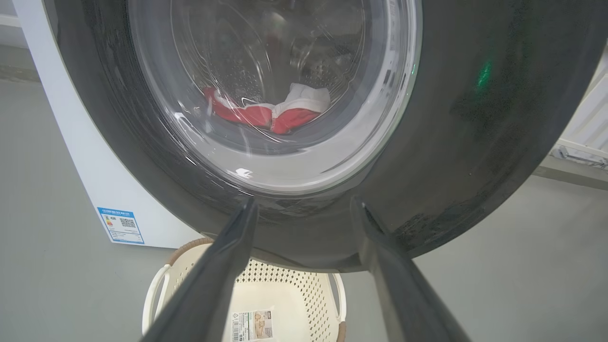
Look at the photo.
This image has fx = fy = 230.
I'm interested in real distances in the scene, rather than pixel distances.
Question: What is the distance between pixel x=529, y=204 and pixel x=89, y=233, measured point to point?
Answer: 164.7 centimetres.

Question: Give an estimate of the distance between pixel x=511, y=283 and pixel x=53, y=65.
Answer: 114.6 centimetres.

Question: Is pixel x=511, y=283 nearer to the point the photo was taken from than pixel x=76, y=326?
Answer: No.

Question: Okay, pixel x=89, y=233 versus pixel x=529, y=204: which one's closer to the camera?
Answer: Pixel x=89, y=233.

